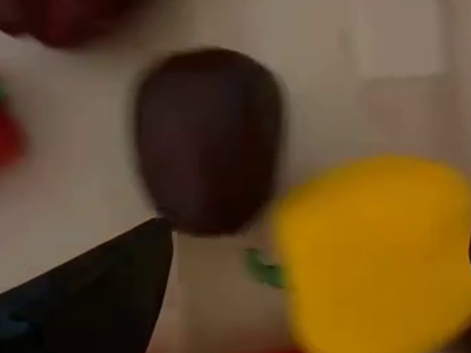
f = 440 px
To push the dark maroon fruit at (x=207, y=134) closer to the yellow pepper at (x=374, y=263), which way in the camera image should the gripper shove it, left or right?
right
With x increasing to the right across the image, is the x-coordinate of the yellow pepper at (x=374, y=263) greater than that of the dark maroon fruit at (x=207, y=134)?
yes
